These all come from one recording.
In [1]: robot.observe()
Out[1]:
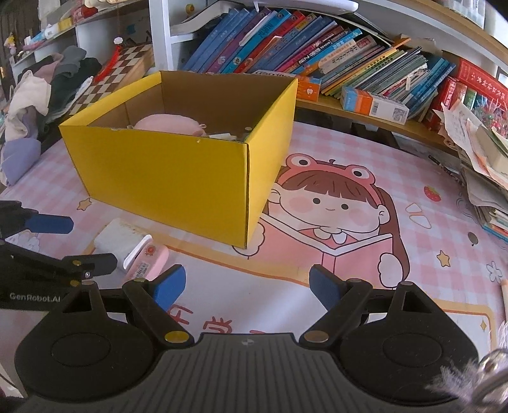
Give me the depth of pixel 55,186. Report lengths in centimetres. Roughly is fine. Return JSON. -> {"estimate_cm": 31}
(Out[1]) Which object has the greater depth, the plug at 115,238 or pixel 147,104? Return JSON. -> {"estimate": "pixel 147,104"}
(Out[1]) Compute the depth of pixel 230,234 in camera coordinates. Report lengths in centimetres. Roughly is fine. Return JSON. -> {"estimate_cm": 23}
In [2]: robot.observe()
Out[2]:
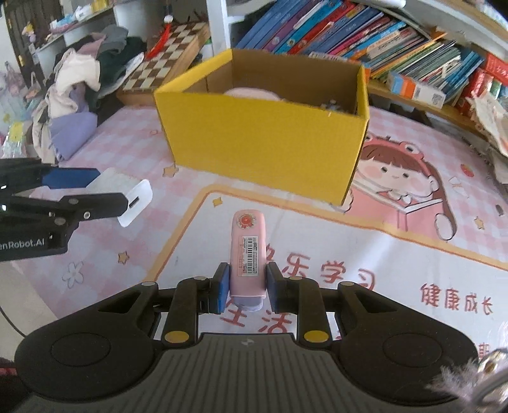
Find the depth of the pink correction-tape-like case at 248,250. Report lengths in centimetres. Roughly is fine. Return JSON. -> {"estimate_cm": 15}
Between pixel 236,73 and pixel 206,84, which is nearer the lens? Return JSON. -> {"estimate": "pixel 206,84"}
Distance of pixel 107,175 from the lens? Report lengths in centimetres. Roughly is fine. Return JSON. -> {"estimate_cm": 19}
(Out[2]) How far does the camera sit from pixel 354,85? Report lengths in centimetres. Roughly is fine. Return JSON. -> {"estimate_cm": 32}
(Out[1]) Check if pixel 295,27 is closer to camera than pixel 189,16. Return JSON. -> {"estimate": true}
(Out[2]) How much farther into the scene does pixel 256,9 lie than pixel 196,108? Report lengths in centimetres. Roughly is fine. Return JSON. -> {"estimate_cm": 16}
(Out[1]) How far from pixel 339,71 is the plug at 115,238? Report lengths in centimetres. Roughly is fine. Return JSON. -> {"estimate_cm": 52}
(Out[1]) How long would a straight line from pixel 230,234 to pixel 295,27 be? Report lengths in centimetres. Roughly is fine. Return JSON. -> {"estimate_cm": 46}
